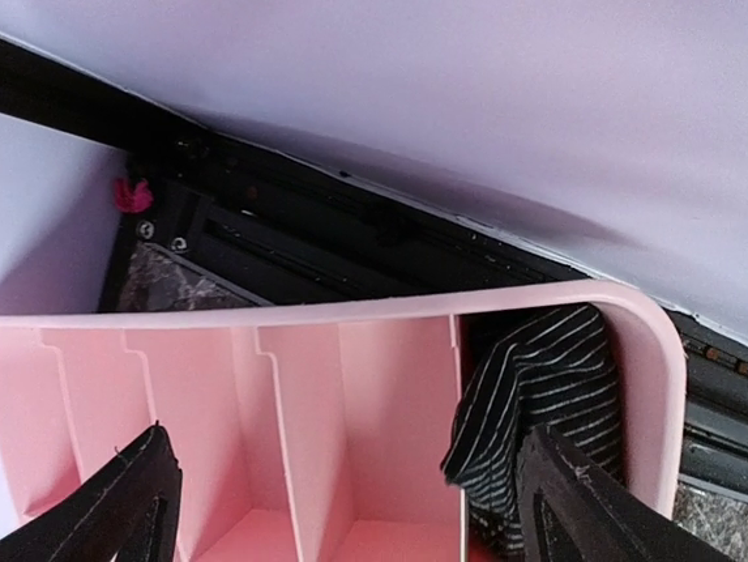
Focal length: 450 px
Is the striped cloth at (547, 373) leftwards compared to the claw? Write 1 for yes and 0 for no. 0
